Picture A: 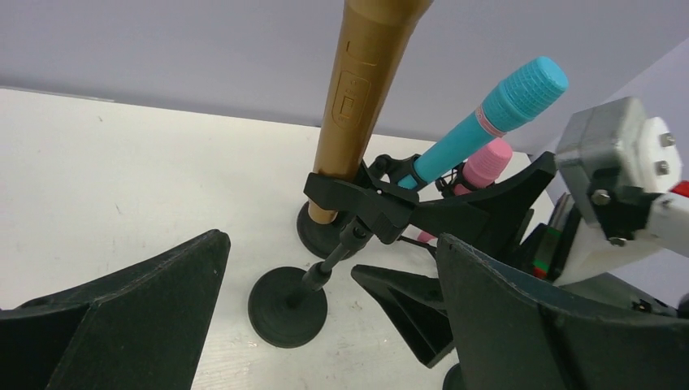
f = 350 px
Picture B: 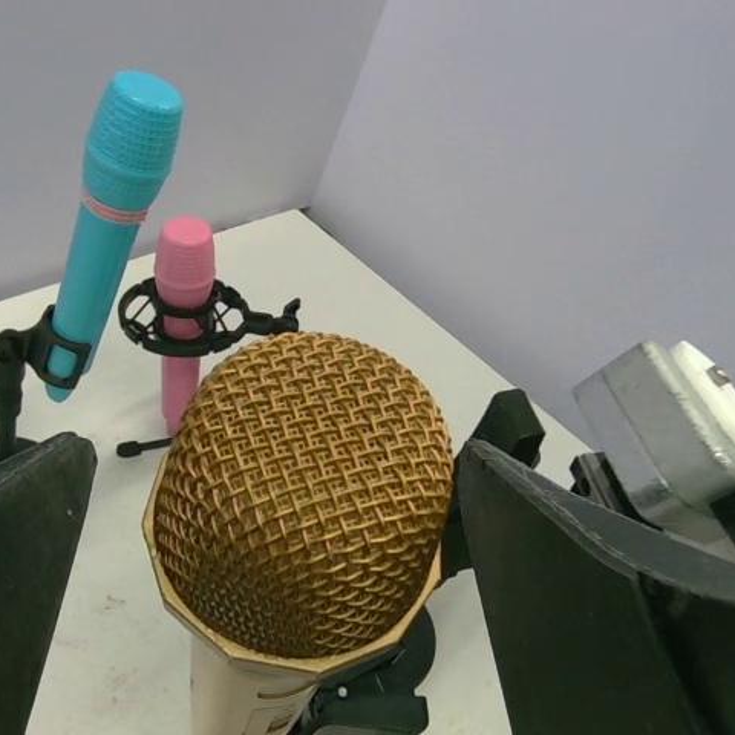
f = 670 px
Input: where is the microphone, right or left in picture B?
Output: left
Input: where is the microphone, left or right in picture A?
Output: right
